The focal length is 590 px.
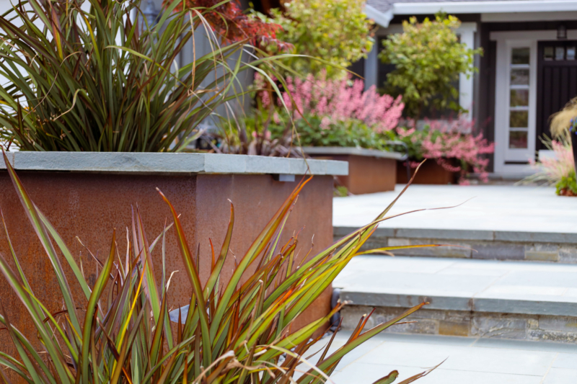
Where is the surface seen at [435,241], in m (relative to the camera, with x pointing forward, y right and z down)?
(3.45, 0.87, 0.29)

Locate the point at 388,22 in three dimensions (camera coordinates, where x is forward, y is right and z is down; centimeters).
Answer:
(1041, 178, -301)

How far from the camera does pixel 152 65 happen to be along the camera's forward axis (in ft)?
5.56

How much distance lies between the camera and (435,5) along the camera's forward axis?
10141mm

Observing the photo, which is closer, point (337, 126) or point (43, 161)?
point (43, 161)

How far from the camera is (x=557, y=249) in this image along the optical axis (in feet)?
10.6

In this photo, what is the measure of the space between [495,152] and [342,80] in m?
4.43

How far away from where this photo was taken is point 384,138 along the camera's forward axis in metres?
9.10

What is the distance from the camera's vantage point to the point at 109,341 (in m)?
1.08

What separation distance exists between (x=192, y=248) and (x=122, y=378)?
1.66ft

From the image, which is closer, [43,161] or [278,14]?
[43,161]

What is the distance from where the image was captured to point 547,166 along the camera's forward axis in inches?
299

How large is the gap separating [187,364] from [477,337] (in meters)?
1.68

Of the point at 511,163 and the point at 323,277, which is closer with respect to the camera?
the point at 323,277

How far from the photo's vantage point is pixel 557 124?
7398mm

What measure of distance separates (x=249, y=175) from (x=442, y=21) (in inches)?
353

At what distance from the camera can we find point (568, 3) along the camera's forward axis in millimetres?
9641

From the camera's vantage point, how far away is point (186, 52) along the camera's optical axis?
22.8 feet

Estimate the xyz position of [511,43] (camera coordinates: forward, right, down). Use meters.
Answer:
(10.93, 4.17, -2.77)

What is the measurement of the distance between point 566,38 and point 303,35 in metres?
5.40

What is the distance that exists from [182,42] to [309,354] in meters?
1.22

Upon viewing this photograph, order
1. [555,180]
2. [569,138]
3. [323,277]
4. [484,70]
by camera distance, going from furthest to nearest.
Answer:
[484,70] → [555,180] → [569,138] → [323,277]

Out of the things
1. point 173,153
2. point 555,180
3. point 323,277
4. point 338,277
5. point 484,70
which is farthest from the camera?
point 484,70
